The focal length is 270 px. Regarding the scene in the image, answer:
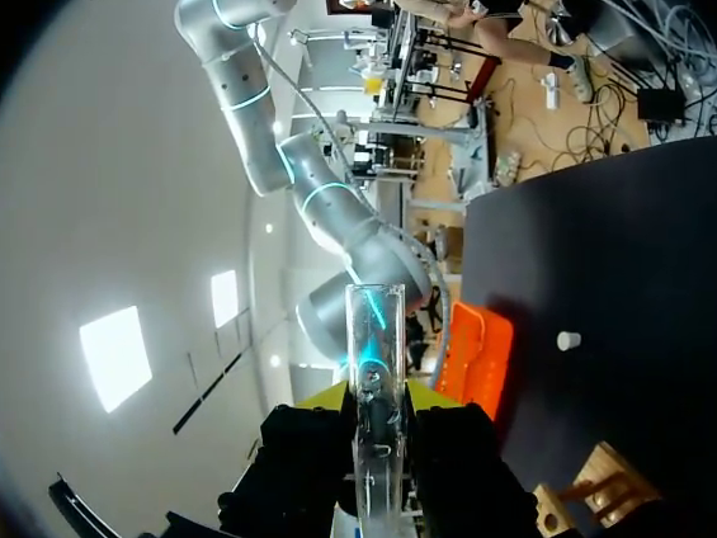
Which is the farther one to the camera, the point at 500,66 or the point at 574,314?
the point at 500,66

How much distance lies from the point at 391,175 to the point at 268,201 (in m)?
2.286

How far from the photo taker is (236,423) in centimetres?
289.5

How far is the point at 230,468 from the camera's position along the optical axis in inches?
94.68

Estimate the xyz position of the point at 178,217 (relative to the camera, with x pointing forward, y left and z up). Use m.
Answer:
(2.017, 1.633, 0.481)

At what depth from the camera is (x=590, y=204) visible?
219 mm

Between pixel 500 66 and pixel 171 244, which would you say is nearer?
pixel 500 66

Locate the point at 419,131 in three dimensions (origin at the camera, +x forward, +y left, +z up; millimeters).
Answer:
(2064, -504, 1191)

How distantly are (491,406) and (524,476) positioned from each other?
15.1cm

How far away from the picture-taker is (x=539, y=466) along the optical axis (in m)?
0.239

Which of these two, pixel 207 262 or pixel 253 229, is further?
pixel 253 229

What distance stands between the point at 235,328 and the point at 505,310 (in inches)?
136.96

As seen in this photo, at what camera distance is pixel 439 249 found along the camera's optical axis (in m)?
2.280

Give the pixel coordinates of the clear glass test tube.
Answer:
[376,328]

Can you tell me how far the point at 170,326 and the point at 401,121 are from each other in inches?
182.91

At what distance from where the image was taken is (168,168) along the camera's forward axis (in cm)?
176.7

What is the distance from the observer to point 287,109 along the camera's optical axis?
181.84 inches

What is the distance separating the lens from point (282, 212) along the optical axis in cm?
503.8
